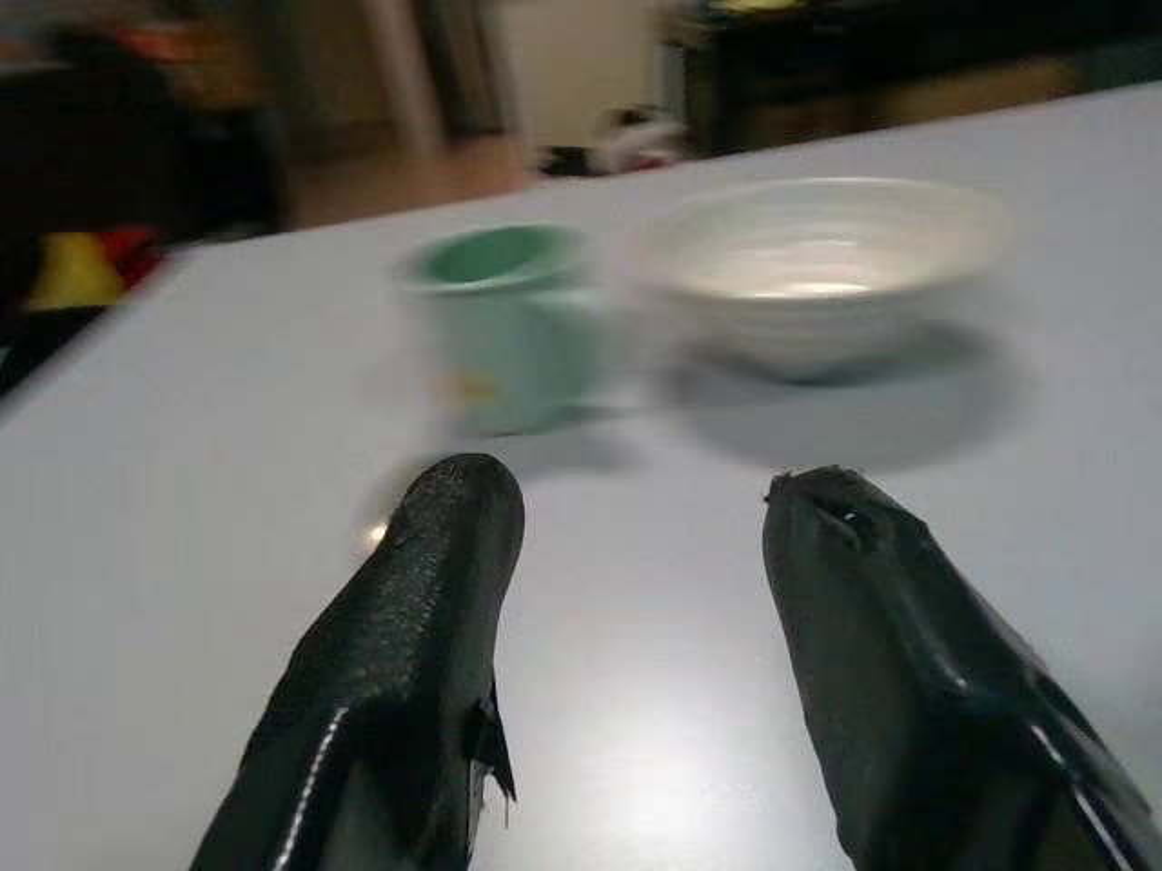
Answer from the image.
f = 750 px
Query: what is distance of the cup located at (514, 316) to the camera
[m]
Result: Around 0.311 metres.
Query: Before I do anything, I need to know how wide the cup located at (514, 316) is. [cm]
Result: 6.8 centimetres wide.
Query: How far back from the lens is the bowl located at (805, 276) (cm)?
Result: Roughly 39.9 centimetres from the viewpoint.
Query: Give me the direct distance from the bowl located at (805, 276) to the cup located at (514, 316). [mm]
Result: ~176 millimetres
